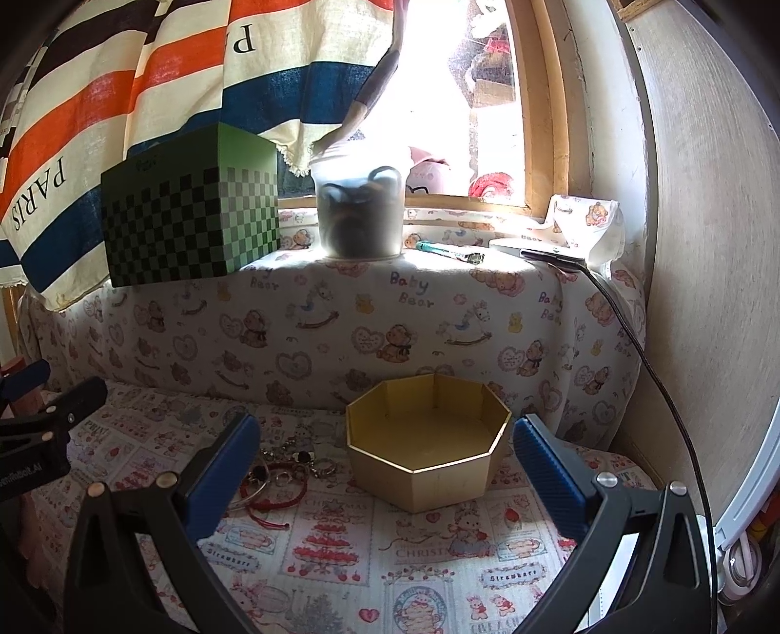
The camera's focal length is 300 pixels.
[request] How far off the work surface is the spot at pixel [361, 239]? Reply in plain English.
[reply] Its height is 16.0cm.
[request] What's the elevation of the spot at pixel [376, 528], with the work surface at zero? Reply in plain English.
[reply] It's 0.0cm up.
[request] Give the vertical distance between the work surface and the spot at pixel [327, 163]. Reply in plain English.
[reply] Its height is 22.7cm.
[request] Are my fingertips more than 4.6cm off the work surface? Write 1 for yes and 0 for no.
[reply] 1.
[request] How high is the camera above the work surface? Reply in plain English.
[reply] The camera is at 17.9cm.
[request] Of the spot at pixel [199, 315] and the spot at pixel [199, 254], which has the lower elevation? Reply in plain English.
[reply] The spot at pixel [199, 315] is lower.
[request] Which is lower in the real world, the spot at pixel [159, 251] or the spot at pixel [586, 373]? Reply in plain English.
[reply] It's the spot at pixel [586, 373].
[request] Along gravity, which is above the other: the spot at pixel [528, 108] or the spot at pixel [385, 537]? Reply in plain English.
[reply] It's the spot at pixel [528, 108].
